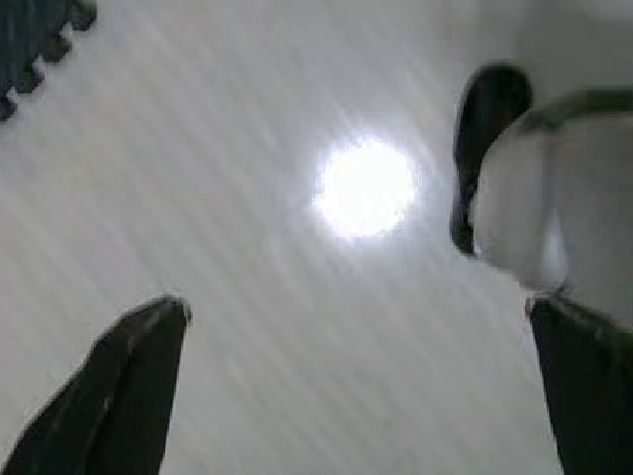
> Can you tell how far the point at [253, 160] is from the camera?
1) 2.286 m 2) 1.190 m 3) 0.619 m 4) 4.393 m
3
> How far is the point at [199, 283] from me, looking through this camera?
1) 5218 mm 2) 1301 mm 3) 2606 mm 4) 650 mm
4
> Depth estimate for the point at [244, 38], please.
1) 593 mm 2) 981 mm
1
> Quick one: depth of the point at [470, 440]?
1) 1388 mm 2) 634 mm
2
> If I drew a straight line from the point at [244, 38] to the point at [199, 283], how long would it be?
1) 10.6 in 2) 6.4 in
1
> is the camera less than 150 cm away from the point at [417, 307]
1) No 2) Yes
2
